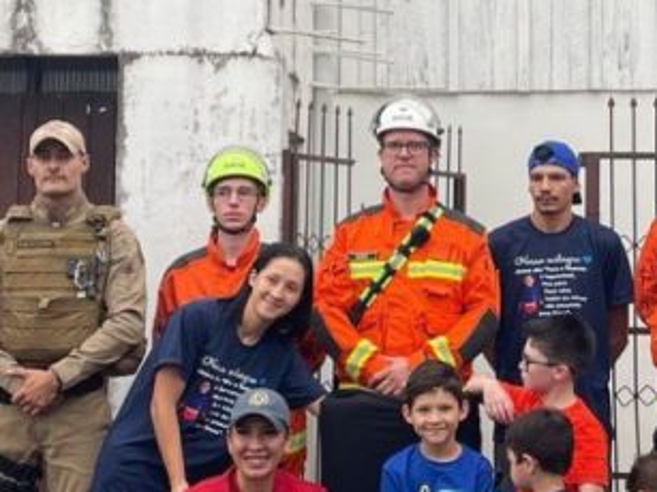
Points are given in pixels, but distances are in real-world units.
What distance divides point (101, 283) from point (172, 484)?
97 cm

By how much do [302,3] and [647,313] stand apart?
2981 millimetres

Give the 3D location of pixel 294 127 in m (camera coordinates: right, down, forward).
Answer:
(-0.16, -0.58, 5.80)

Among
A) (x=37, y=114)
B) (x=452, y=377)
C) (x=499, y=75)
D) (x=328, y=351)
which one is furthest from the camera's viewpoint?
(x=499, y=75)

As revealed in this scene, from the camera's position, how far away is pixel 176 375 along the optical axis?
13.5 feet

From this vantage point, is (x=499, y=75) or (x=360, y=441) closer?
(x=360, y=441)

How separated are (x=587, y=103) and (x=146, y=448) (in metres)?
3.91

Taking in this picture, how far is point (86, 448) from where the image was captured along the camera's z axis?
4.65 m

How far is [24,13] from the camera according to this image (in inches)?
214

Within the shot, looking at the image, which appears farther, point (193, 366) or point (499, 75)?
point (499, 75)

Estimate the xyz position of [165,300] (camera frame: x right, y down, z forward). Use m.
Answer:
(-0.64, 0.22, 4.76)

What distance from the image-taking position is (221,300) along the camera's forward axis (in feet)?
13.9

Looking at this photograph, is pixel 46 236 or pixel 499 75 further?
pixel 499 75

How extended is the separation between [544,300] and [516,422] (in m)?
0.82

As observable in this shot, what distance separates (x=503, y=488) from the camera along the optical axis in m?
3.89

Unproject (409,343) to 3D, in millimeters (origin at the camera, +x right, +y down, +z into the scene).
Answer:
(300, 358, 4340)

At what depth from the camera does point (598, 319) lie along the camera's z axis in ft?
14.5

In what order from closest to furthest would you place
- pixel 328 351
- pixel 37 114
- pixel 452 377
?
pixel 452 377 → pixel 328 351 → pixel 37 114

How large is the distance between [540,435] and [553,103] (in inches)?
150

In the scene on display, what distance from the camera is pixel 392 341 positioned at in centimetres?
435

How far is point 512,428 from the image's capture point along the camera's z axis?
3.72 meters

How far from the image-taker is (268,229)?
5270 millimetres

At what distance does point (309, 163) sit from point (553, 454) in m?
2.72
